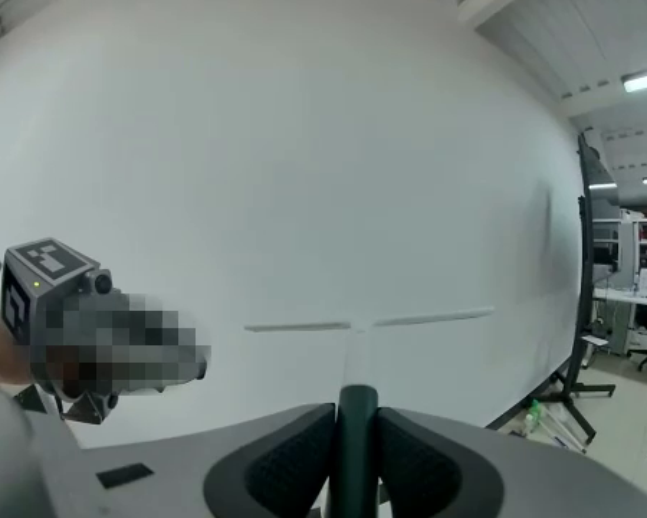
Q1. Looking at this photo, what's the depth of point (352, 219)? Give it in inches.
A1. Its depth is about 26.5 inches.

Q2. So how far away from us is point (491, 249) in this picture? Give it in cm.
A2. Approximately 82.3 centimetres.

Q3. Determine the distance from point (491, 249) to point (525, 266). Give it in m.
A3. Around 0.363 metres, point to point.

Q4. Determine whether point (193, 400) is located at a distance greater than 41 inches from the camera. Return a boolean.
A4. false

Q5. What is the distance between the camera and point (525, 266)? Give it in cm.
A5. I'd say 89.7 centimetres.

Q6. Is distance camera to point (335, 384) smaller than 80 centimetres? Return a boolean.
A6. true

